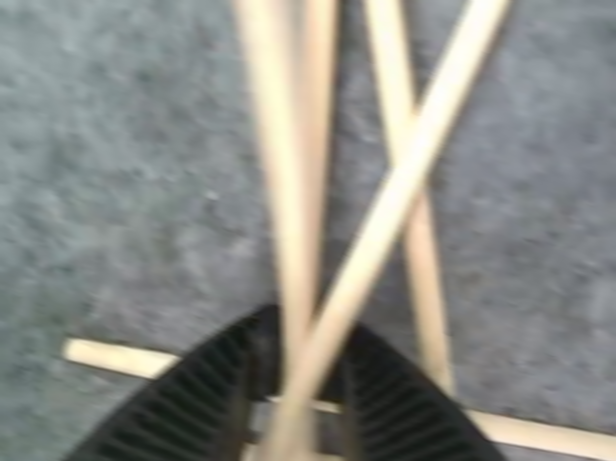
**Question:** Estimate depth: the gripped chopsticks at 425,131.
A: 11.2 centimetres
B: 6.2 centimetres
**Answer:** A: 11.2 centimetres

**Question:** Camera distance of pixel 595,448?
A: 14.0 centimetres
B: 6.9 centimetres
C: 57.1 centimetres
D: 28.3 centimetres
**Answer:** A: 14.0 centimetres

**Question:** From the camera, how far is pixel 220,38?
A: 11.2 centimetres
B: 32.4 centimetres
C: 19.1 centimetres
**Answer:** A: 11.2 centimetres

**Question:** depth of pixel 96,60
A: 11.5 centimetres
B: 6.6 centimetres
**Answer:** A: 11.5 centimetres

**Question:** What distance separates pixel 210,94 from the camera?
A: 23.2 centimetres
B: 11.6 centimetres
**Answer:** B: 11.6 centimetres

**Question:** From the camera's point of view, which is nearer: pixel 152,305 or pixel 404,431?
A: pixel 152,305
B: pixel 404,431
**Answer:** B: pixel 404,431

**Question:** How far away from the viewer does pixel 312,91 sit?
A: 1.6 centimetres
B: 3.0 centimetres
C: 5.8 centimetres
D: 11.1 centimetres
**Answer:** D: 11.1 centimetres

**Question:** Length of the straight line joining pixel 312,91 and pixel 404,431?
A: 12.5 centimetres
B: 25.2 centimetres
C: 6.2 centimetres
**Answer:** C: 6.2 centimetres

